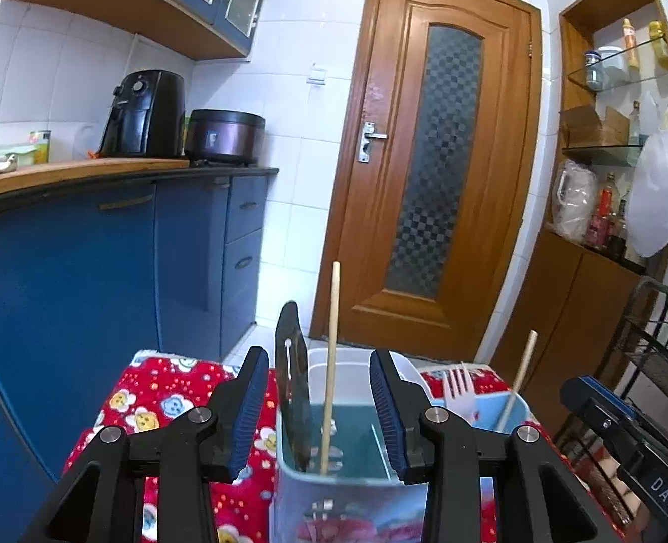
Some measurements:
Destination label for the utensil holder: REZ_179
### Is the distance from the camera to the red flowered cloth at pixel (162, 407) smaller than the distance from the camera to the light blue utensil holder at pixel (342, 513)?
no

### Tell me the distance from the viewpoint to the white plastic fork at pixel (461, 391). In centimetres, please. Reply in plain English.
I'd say 20.3 centimetres.

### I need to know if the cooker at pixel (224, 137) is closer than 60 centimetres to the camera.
no

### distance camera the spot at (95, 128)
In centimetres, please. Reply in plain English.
Roughly 74.8 centimetres from the viewpoint.

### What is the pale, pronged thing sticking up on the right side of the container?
A fork

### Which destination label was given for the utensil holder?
REZ_179

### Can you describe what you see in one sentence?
A kitchen with blue cabinets, white tiled walls and a closed door, with a utensil holder on a patterned cloth in front of my black gripper.

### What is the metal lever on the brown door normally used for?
Opening the door

